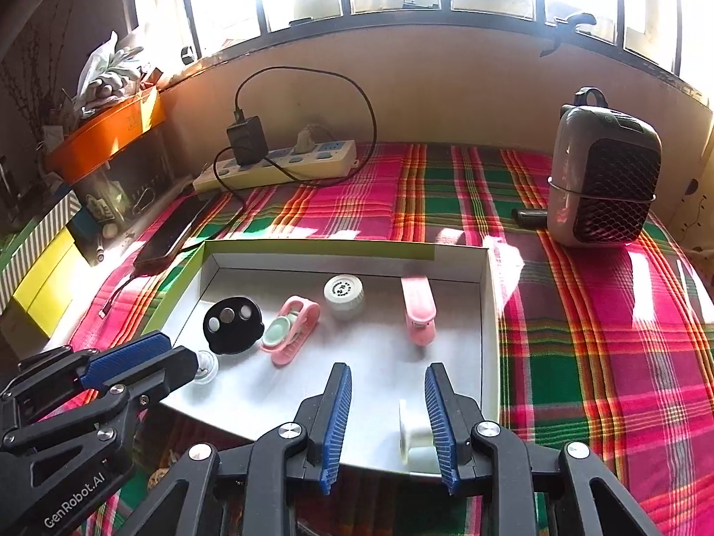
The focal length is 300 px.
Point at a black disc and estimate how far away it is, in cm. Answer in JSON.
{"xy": [233, 328], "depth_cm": 19.4}
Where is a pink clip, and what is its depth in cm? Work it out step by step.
Position in the image: (418, 311)
Edge pixels: (416, 276), (425, 347)
Size in the image = √((425 − 416)² + (347 − 276)²) = 72 px
Actual size ≈ 4.6 cm
Distance from the camera = focal length × actual size ÷ size in the image = 300 × 4.6 ÷ 72 = 19.2 cm
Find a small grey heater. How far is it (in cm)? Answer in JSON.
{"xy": [604, 178], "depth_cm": 18.1}
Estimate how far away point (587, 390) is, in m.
0.158
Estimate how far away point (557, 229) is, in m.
0.235
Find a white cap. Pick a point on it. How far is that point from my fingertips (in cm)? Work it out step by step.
Where the fingertips would meet: pixel (387, 379), depth ≈ 12.9 cm
White cap: pixel (343, 294), depth ≈ 20.1 cm
Forward = object depth − fingertip depth = 20.1 − 12.9 = 7.2 cm
Right of the fingertips ≈ -2.9 cm
Down from the fingertips ≈ -3.8 cm
Distance = √(forward² + right² + down²) = √(7.2² + (-2.9)² + (-3.8)²) = 8.6 cm
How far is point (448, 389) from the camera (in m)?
0.098
